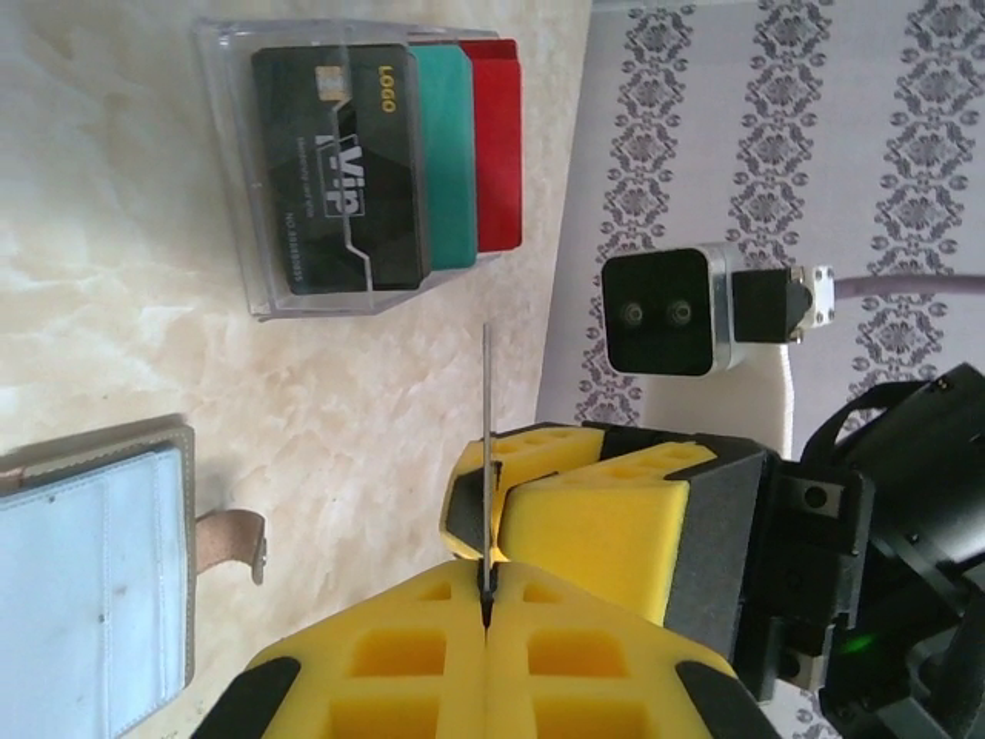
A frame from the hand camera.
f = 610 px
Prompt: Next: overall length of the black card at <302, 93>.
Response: Around 8.7 cm

